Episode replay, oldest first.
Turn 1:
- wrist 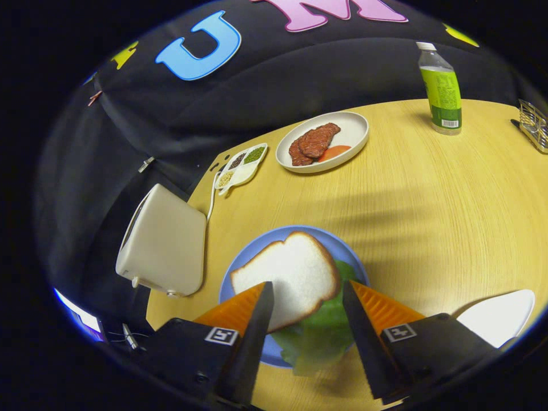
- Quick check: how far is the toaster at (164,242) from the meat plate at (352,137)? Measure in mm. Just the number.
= 420
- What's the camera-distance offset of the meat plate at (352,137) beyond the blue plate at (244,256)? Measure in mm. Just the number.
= 75
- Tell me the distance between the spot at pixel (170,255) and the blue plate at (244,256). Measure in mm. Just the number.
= 147
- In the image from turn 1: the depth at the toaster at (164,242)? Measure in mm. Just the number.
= 285
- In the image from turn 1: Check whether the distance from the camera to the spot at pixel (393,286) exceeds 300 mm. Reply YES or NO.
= NO.
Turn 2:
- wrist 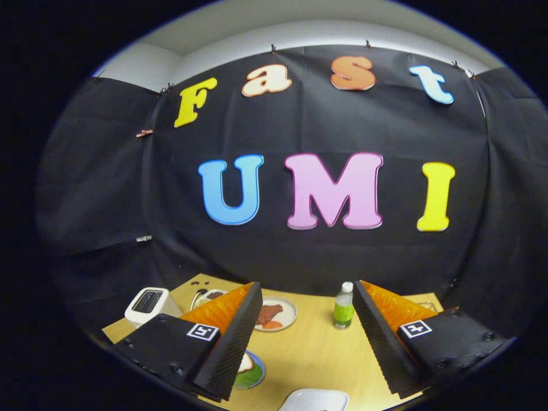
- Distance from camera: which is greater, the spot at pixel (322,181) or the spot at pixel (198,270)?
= spot at pixel (198,270)
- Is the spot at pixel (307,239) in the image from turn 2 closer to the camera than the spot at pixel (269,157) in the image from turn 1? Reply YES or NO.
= NO.
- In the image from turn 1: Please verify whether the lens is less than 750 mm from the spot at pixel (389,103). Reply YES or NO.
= YES.
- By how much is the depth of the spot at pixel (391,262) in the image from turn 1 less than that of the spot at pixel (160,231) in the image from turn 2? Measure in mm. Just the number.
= 865
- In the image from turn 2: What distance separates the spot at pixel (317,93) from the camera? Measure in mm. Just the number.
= 640
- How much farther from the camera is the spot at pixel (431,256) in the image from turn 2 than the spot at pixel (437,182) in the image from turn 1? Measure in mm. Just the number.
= 382
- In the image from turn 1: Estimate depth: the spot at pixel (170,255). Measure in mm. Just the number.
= 283
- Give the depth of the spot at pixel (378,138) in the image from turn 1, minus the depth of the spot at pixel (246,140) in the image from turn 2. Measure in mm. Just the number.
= -468
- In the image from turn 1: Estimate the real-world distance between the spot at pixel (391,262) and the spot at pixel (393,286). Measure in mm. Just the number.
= 32
